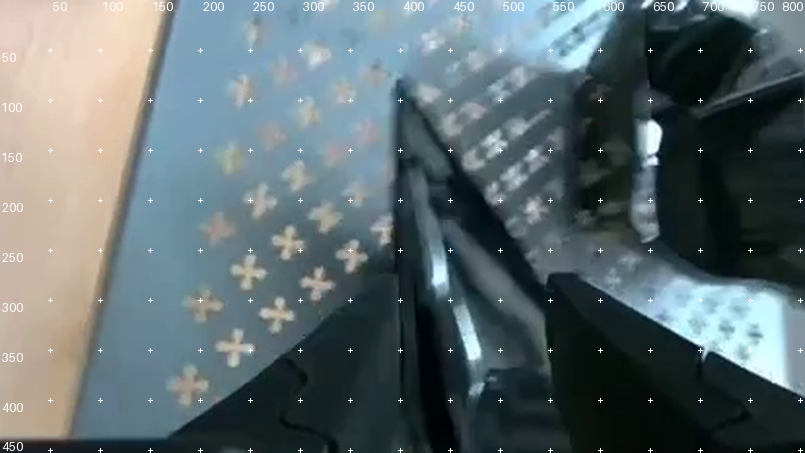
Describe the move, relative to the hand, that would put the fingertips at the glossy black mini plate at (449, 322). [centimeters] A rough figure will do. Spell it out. One centimetre to the left, one centimetre down, one centimetre forward
